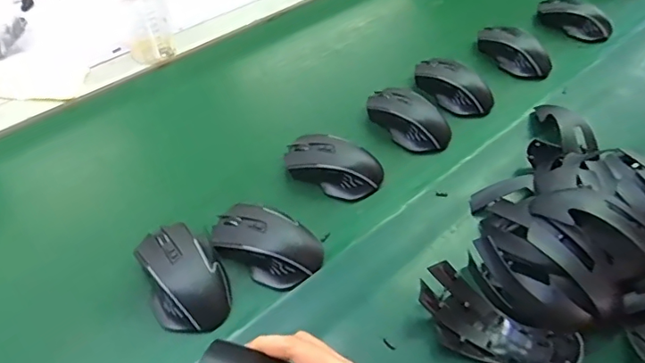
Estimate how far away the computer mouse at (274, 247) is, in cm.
54.5
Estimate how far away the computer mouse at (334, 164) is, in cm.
62.2
